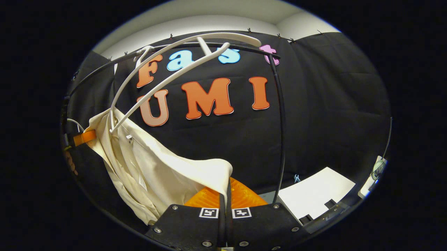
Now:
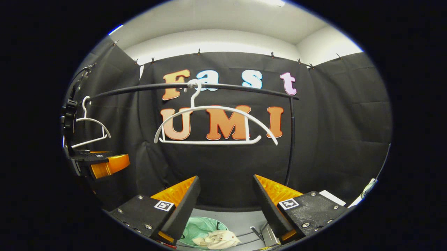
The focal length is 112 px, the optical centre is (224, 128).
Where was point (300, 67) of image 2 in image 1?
[280, 41]
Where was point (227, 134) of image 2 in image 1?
[208, 110]
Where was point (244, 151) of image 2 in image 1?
[230, 129]
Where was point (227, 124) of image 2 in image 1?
[207, 100]
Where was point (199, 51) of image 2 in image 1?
[171, 35]
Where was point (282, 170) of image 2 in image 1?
[276, 146]
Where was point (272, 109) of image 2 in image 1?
[254, 79]
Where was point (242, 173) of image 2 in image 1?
[233, 154]
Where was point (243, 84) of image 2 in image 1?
[220, 58]
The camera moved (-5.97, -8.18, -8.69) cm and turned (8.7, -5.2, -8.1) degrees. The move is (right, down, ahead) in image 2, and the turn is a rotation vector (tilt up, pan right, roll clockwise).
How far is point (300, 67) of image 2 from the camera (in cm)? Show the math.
Match in image 1: (280, 41)
Lens distortion: too large to triangulate
Depth by eye ≈ 102.2 cm
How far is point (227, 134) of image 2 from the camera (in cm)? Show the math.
Match in image 1: (208, 110)
Lens distortion: small
Without the rotation = (208, 110) rotated by (-8.7, 5.2, 8.1) degrees = (220, 126)
Disparity in y = 126 − 134 = -8 px, too small to triangulate
Depth by eye ≈ 93.3 cm
